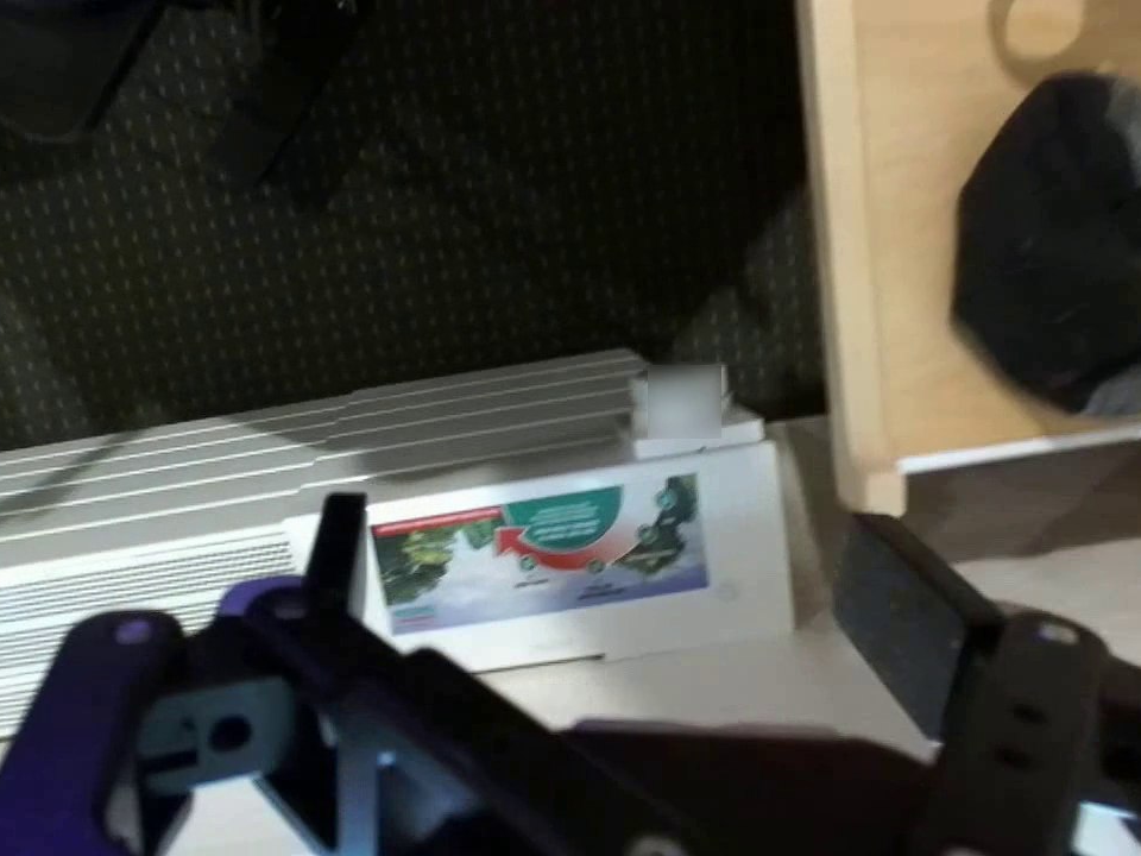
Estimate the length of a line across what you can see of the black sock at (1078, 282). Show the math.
Physical size ≈ 14.5 cm
Opposite edges: (1078, 75), (1078, 413)
Apparent size = 413 - 75 = 338 px
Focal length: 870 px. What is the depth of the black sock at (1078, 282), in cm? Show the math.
Depth = focal length × physical size / apparent size = 870 × 14.5 / 338 = 37.3 cm
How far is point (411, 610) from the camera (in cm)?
55.8
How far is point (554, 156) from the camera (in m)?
1.095
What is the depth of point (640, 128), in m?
1.085
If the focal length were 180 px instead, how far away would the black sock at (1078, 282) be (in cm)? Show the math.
Depth = focal length × physical size / apparent size = 180 × 14.5 / 338 = 7.7 cm
